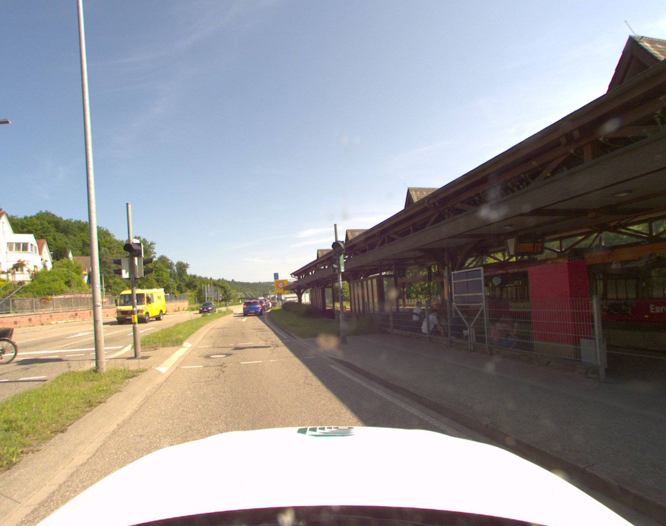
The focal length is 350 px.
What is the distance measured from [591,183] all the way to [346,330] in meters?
9.69

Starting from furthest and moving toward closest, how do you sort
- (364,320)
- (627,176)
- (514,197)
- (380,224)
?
1. (380,224)
2. (364,320)
3. (514,197)
4. (627,176)

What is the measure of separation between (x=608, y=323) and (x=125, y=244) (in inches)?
669

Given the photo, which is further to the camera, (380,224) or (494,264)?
(494,264)

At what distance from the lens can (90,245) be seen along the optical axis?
6.87m

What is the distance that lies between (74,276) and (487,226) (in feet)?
169

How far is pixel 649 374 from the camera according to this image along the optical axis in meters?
5.71

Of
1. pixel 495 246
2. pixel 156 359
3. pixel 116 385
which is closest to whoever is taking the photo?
pixel 116 385

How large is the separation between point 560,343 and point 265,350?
7331 mm

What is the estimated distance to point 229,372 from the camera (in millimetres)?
7058

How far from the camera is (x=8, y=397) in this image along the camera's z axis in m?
5.57

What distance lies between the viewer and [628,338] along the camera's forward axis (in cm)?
1159

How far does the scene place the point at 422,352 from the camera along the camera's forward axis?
860 centimetres

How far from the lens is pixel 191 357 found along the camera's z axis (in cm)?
921

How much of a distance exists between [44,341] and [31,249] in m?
39.7

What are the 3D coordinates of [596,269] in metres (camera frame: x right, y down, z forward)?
(11.14, 0.34, 15.11)

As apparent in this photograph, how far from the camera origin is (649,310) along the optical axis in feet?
43.4

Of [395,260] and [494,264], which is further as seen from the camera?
[494,264]

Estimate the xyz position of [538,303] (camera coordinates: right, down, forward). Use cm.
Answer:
(417, 84, 716)

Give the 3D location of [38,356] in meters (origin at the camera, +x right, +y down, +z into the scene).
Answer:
(-9.51, 2.99, 10.58)

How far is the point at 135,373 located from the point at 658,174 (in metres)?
9.31

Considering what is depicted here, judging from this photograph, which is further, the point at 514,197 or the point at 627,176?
the point at 514,197

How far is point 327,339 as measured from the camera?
1198cm
